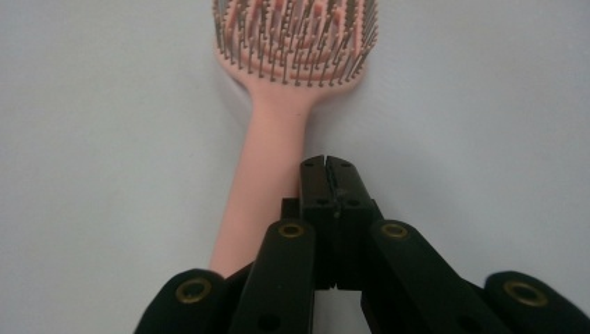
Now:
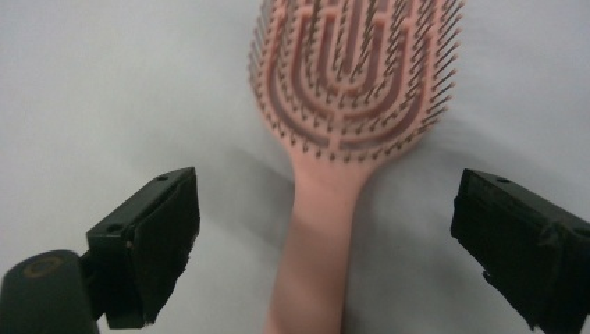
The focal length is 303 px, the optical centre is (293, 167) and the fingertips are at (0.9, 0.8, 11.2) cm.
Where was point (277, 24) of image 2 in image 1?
[236, 1]
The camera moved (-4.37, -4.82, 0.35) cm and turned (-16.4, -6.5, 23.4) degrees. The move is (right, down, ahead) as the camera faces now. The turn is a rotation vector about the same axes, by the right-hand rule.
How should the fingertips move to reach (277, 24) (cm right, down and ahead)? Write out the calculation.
Match in image 1: (236, 1)
Lens distortion: small
Without the rotation = (236, 1) rotated by (16.4, 6.5, -23.4) degrees = (170, -86)
Disparity in y = -86 - 24 = -110 px
Pixels from centre = -86 - 167 = -253 px
Depth = (focal length · move down - pixels from centre · move ahead) / disparity = (303 · (-4.82) - (-253) · 0.35) / (-110) = (-1460.46 - (-88.55)) / (-110) = -1371.91 / (-110) = 12.5 cm
Right of the camera = (x - centre x) · depth / focal length = (277 - 293) · 12.5 / 303 = -0.7 cm
Down from the camera = (y - centre y) · depth / focal length = (24 - 167) · 12.5 / 303 = -5.9 cm
From the fingertips = (right, down, depth) - fingertips = (-0.7, -5.9, 12.5) - (0.9, 0.8, 11.2) = (-1.6, -6.7, 1.3) cm
Between the fingers? no
